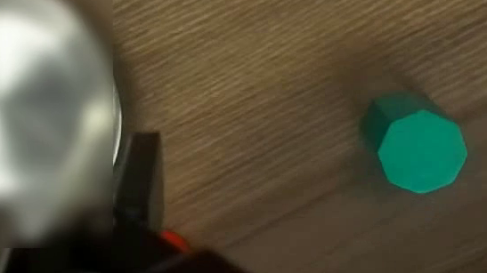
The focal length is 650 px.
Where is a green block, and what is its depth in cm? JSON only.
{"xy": [413, 137], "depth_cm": 29.5}
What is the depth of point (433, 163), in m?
0.298
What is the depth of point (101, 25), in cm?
32.5
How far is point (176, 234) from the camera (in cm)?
35.2
